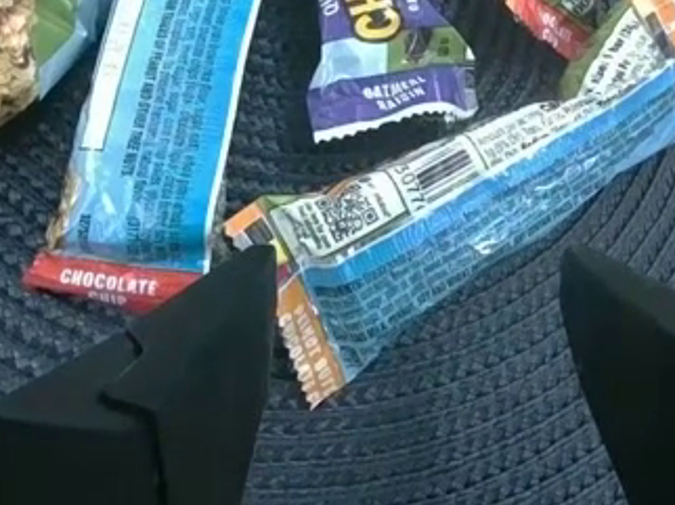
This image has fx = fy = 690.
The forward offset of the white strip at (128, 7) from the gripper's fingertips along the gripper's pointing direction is 1.7 inches.
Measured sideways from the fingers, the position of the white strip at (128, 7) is 2.2 inches to the left.
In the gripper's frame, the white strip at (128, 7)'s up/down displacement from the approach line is 1.4 inches up.
